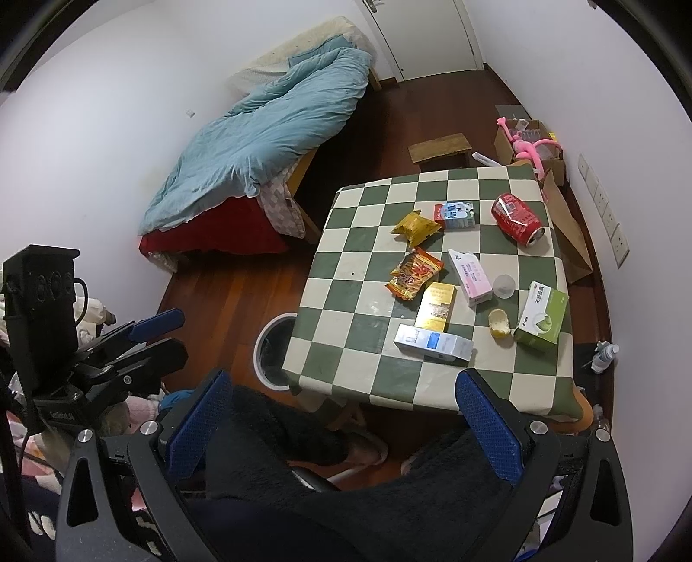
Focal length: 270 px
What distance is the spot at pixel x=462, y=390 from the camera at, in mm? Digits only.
97
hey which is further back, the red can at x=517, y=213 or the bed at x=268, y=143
bed
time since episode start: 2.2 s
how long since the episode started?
2.2 s
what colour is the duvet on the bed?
The duvet is light blue.
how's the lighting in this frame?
fairly even indoor light
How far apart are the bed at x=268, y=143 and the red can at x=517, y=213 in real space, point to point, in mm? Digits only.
876
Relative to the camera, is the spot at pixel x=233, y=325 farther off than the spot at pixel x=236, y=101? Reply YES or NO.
NO
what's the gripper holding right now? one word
Nothing
